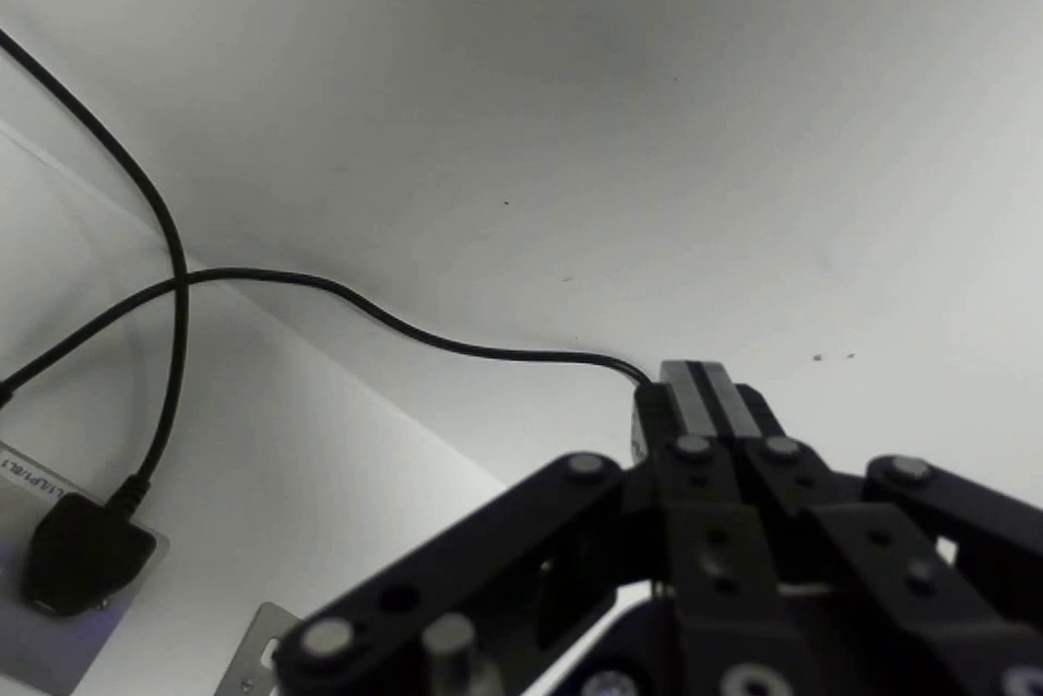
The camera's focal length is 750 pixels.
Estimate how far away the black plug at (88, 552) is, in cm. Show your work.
Actual span ~ 5.3 cm
Edges: (73, 493), (101, 601)
Span in the image = sqrt((101 - 73)**2 + (601 - 493)**2) = 112 px
Depth = focal length * actual span / span in the image = 750 * 5.3 / 112 = 35.5 cm
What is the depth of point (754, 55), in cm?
34.9
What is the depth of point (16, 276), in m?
0.41
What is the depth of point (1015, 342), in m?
0.42
